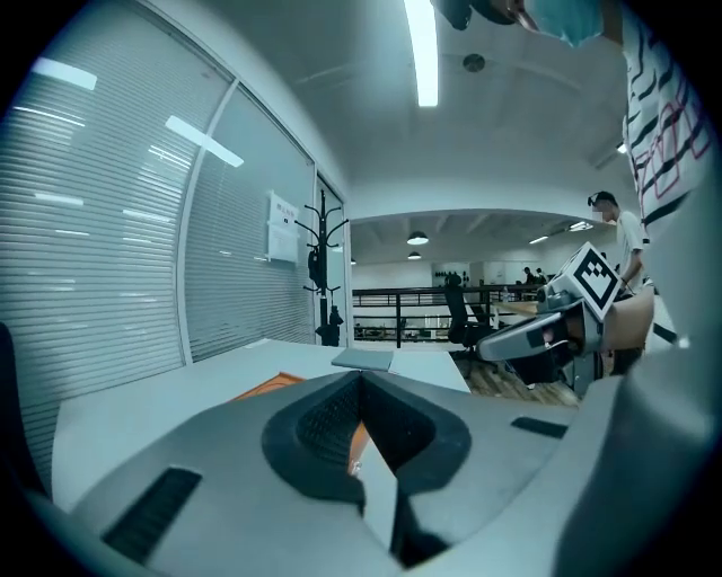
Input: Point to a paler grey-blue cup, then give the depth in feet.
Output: The camera can't see the paler grey-blue cup from here.
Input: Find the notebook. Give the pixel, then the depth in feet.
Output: (363, 360), 2.1 ft
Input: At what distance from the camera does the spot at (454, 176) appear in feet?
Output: Maybe 7.2 ft.
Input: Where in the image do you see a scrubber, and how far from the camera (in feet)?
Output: I can't spot any scrubber.
